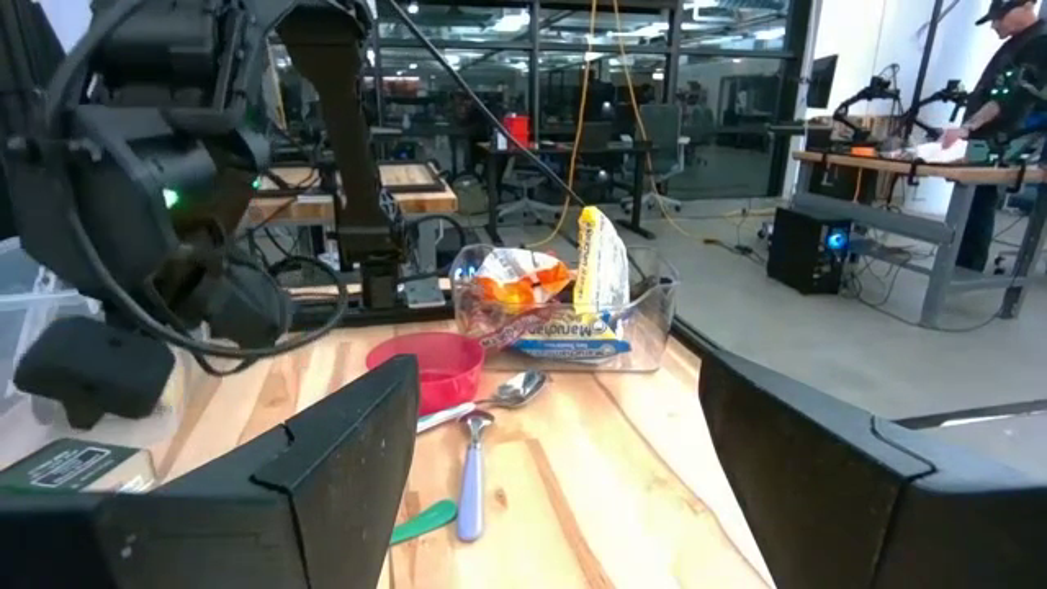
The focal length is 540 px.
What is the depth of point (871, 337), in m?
2.689
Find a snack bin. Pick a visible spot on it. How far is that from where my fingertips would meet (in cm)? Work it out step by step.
Where the fingertips would meet: pixel (573, 382), depth ≈ 10.9 cm
Snack bin: pixel (543, 337), depth ≈ 60.3 cm
Ahead = object depth - fingertip depth = 60.3 - 10.9 = 49.4 cm
Right of the fingertips ≈ 1.4 cm
Down from the fingertips ≈ 3.4 cm
Distance = sqrt(ahead^2 + right^2 + down^2) = sqrt(49.4^2 + 1.4^2 + 3.4^2) = 49.5 cm
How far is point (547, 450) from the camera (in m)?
0.465
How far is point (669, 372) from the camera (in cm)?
60.2
